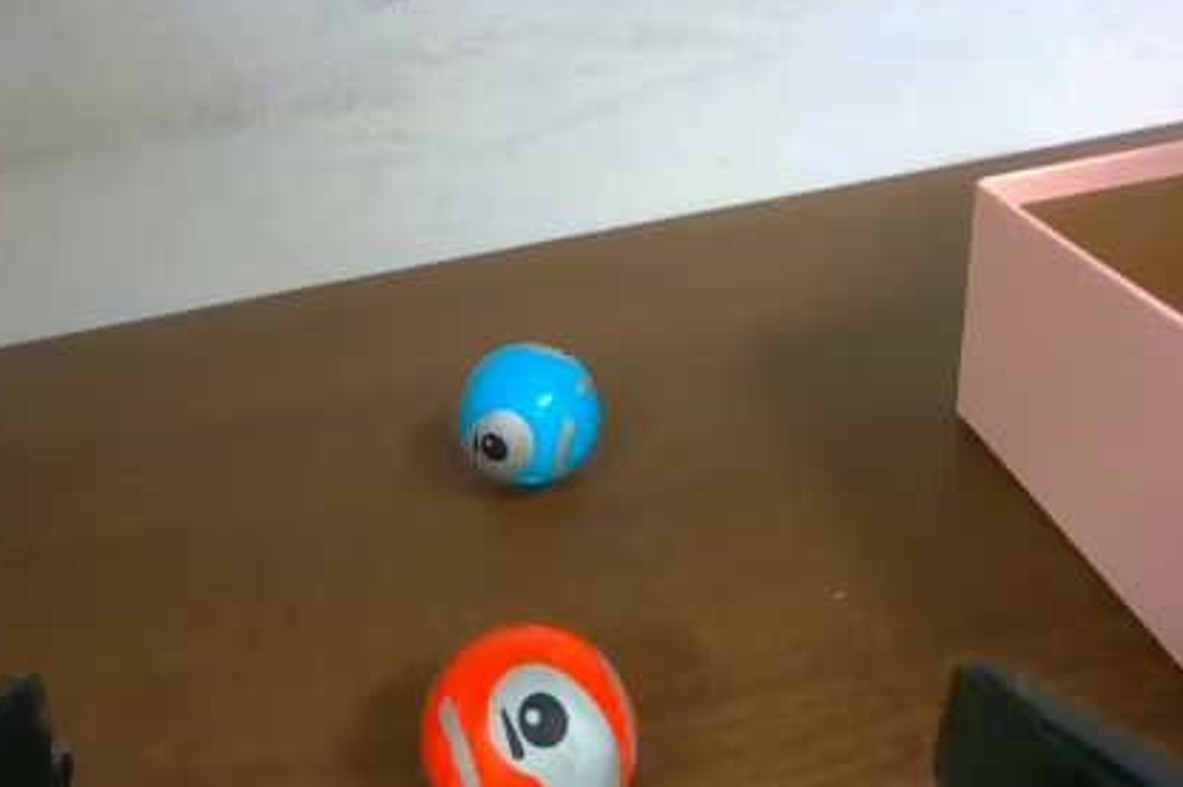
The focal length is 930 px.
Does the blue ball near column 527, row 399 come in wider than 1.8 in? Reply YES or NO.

YES

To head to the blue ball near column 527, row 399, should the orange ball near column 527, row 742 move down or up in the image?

Up

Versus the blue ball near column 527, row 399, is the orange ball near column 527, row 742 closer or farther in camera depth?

Closer

